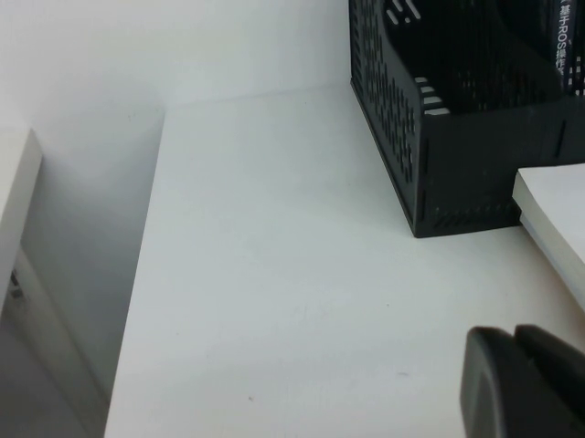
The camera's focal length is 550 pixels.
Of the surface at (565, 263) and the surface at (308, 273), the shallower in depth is the surface at (565, 263).
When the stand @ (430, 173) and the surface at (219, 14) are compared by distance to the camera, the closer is the stand @ (430, 173).
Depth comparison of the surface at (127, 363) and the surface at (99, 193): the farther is the surface at (99, 193).
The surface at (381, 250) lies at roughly 39.9 centimeters from the camera.
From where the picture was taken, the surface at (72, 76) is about 58.1 centimeters away.
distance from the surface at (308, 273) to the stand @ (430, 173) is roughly 10.8 centimeters
